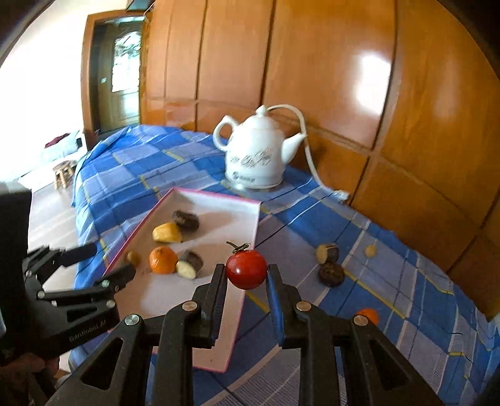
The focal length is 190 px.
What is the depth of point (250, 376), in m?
0.16
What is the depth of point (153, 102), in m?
1.06
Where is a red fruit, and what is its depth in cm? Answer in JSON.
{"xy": [245, 267], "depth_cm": 10.8}
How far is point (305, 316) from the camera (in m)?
0.07
